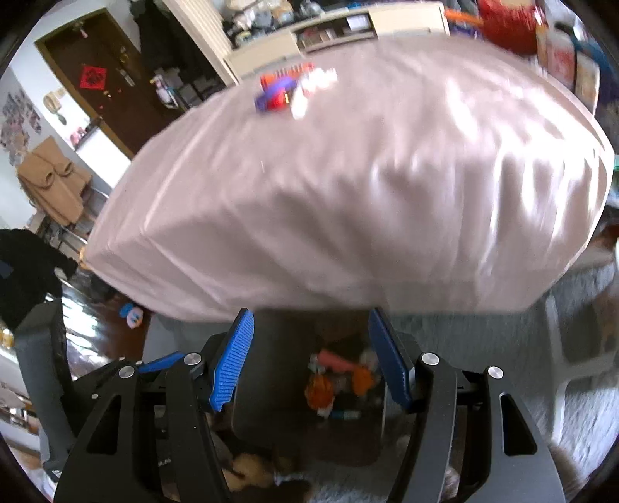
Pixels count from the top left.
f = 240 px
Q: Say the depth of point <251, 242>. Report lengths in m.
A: 0.253
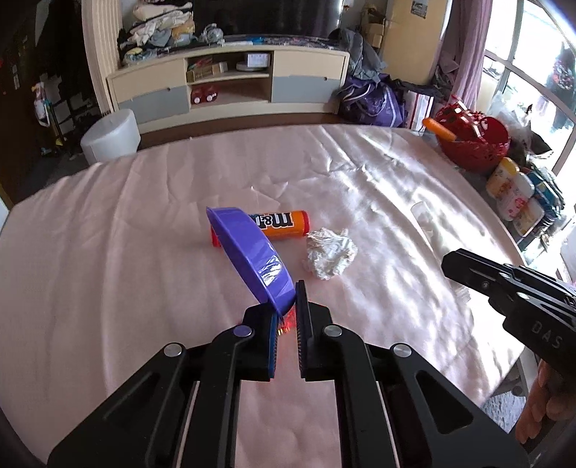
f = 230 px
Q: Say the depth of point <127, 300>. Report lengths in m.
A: 0.175
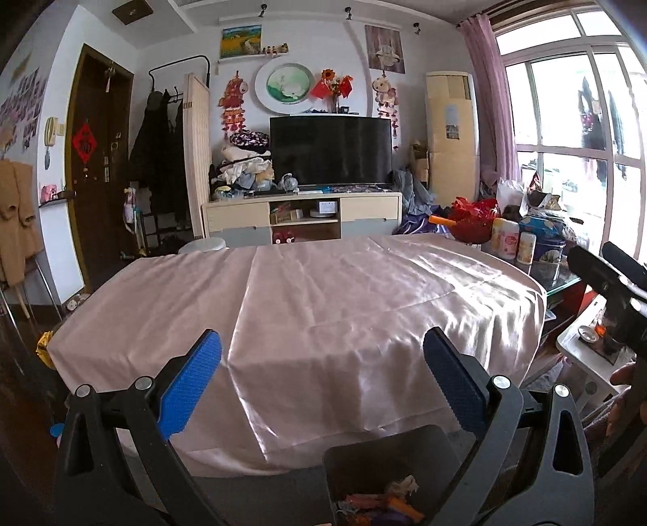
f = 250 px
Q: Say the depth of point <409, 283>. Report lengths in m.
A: 0.464
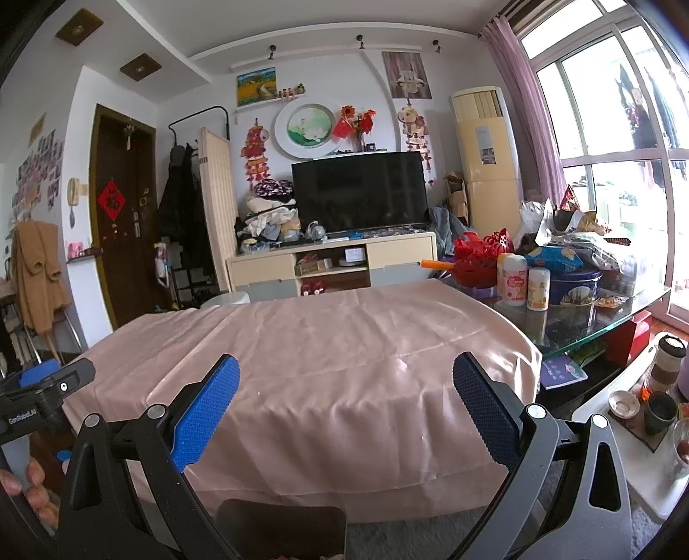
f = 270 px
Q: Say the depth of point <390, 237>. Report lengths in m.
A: 1.735
